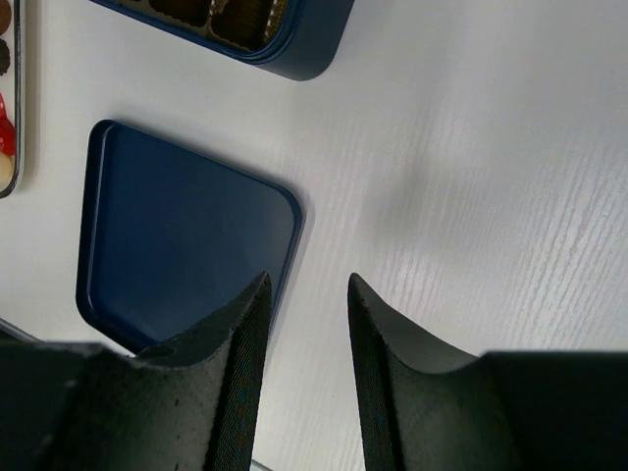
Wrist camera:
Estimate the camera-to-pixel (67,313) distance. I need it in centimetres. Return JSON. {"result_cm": 37.0}
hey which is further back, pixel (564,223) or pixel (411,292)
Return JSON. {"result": "pixel (411,292)"}
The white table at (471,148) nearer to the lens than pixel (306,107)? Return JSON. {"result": true}
